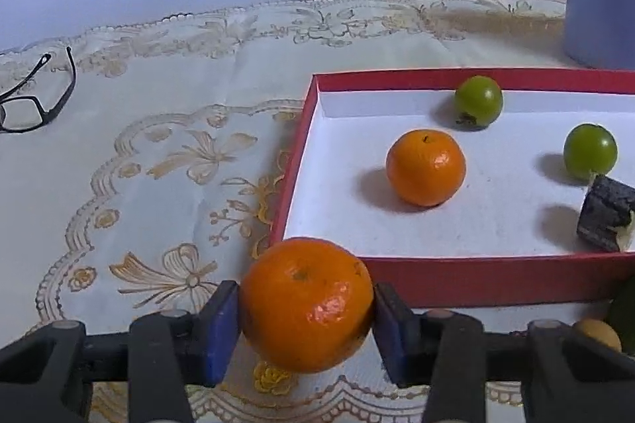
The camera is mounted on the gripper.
Bucketing x into two bins where bin 0 is the left half, which does the green fruit at pixel (479, 98) fall in, column 0 or column 1? Answer: column 1
Starting at the green fruit at pixel (479, 98) in the picture, which direction, left or right, leads horizontally to the large orange at pixel (306, 298)? Answer: left
Suppose the lens is sharp at the distance of the large orange at pixel (306, 298). Is the green fruit at pixel (479, 98) blurry from being in front of the focus or behind the focus? Answer: behind the focus
To get the large orange at pixel (306, 298) sharp after focusing on the green fruit at pixel (479, 98), would the focus have to move closer in? Answer: yes
